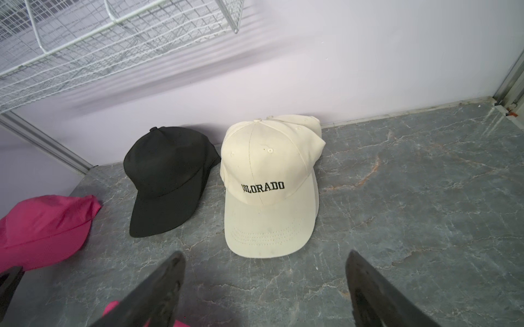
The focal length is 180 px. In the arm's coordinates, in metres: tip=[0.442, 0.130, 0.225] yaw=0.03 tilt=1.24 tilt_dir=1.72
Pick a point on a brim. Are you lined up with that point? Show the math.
Brim: at (268, 230)
Where the gripper would land if lowered straight down: (313, 312)
Offset right in the image ≈ -0.053 m
Offset up in the image ≈ 0.098 m
Image right, in the arm's axes = (cos(yaw), sin(yaw)) = (cos(0.03), sin(0.03)) = (1.000, 0.030)
Image up, in the arm's axes = (-sin(yaw), cos(yaw)) = (-0.030, 1.000)
Move = offset right × image right + offset up × image up = -0.053 × (1.000, 0.030) + 0.098 × (-0.030, 1.000) = (-0.056, 0.096) m
Goal = tip + move = (0.442, 0.130) + (-0.056, 0.096) = (0.386, 0.226) m
Distance to move = √((-0.056)² + 0.096²) = 0.111 m
Lined up (within 0.02 m)? 0.111 ≥ 0.02, so no
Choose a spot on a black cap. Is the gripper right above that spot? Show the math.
Black cap: at (170, 160)
Where the gripper would land if lowered straight down: (313, 312)
Offset right in the image ≈ -0.234 m
Offset up in the image ≈ 0.221 m
Image right, in the arm's axes = (cos(yaw), sin(yaw)) = (cos(0.03), sin(0.03)) = (1.000, 0.030)
Image up, in the arm's axes = (-sin(yaw), cos(yaw)) = (-0.030, 1.000)
Move = offset right × image right + offset up × image up = -0.234 × (1.000, 0.030) + 0.221 × (-0.030, 1.000) = (-0.241, 0.214) m
Goal = tip + move = (0.442, 0.130) + (-0.241, 0.214) = (0.201, 0.344) m
Distance to move = √((-0.241)² + 0.214²) = 0.322 m
Lined up (within 0.02 m)? 0.322 ≥ 0.02, so no
